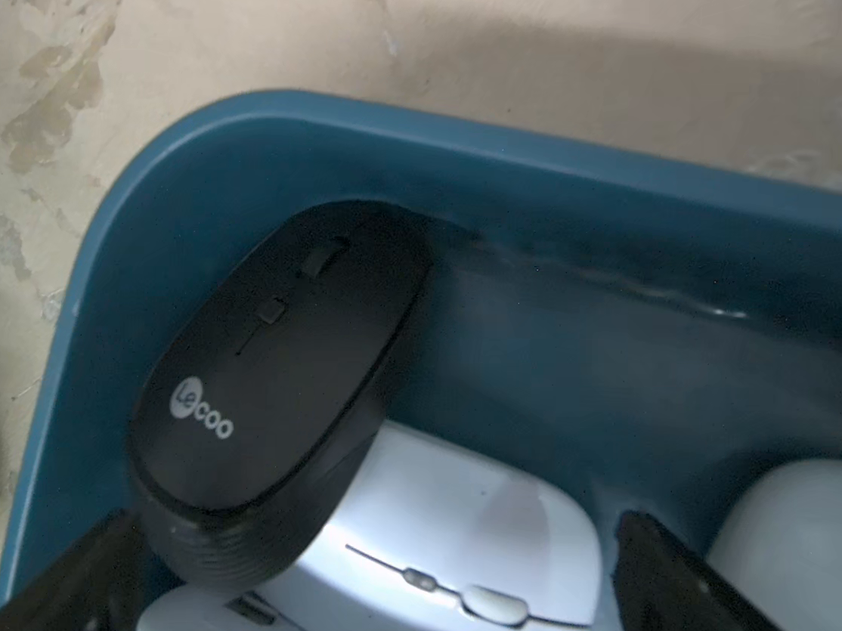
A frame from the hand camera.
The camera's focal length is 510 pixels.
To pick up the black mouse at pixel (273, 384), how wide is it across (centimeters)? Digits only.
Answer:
5.5
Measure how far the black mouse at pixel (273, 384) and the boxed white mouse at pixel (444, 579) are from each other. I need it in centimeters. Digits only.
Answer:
6.2
